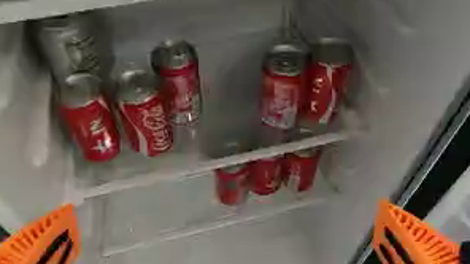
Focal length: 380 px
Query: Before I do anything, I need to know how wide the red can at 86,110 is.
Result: 0.051 meters
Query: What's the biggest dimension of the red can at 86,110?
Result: 0.108 meters
